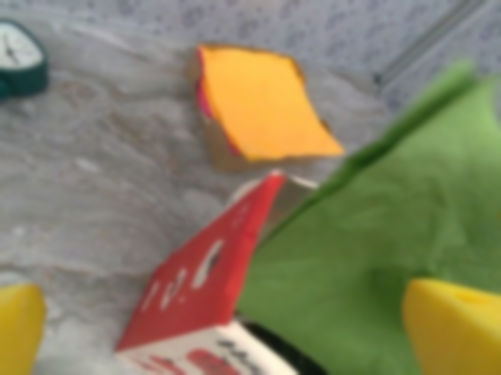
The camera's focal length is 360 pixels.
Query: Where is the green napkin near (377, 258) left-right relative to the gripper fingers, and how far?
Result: Right: 11.0 centimetres
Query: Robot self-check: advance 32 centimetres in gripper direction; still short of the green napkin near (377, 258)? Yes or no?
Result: No
